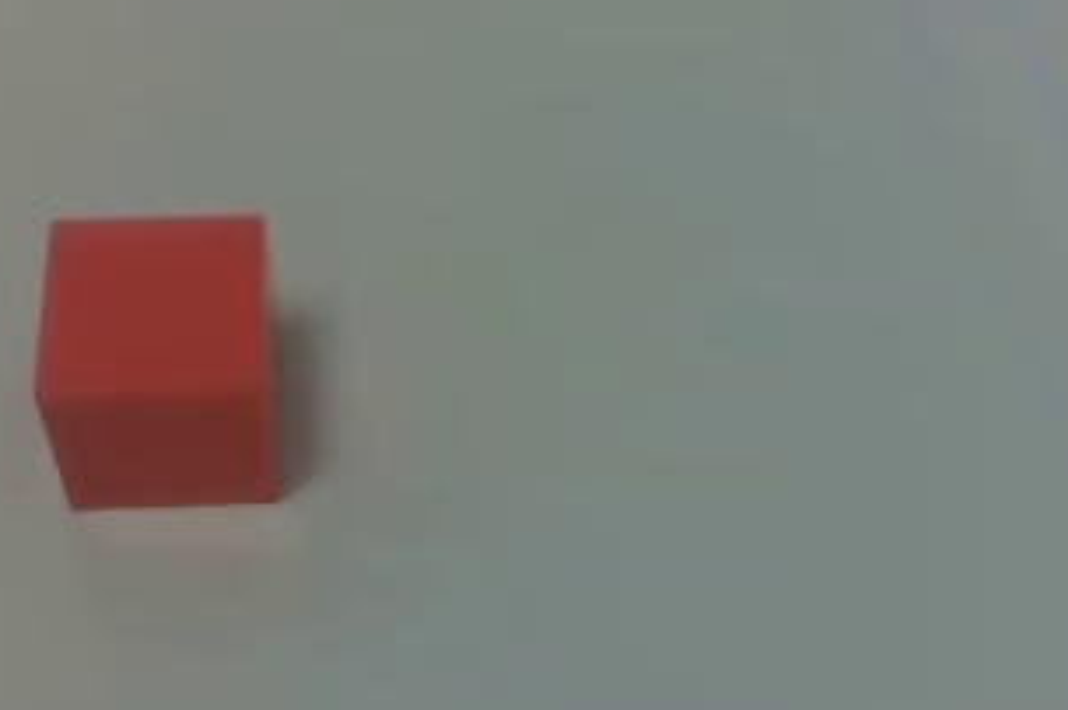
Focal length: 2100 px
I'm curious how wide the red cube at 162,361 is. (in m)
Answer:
0.043 m
